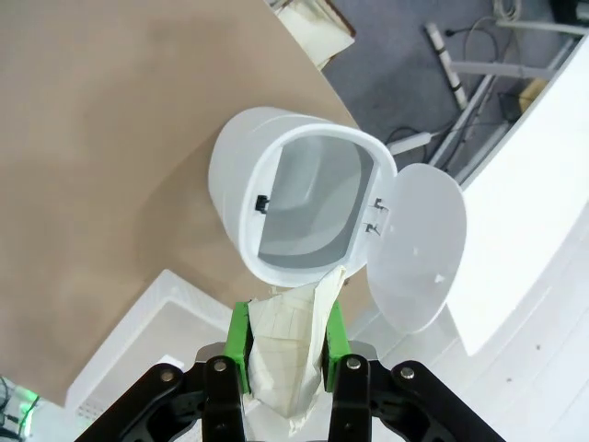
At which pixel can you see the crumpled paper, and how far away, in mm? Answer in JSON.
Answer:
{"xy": [293, 334], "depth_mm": 122}

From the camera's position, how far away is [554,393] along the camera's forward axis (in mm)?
880

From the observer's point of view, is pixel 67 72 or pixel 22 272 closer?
pixel 67 72

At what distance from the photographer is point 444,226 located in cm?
19.4

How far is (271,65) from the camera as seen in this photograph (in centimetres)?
31.4

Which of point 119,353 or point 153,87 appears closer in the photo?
point 153,87

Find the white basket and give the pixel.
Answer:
[148,332]

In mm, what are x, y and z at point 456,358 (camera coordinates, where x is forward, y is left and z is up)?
(1233, -692, -550)

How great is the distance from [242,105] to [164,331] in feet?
0.95

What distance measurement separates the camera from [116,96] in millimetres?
268

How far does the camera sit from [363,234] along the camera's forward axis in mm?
285

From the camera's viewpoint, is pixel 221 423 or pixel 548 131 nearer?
pixel 221 423

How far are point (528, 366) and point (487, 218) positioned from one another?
35.57 inches

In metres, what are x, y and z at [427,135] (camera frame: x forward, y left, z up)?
(1.526, -0.660, 0.465)

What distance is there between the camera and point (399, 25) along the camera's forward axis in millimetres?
1275

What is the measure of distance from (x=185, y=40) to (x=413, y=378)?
321 millimetres

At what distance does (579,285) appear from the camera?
102.3cm

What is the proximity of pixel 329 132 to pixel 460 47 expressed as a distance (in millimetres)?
1752

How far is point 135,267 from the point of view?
34.7 centimetres
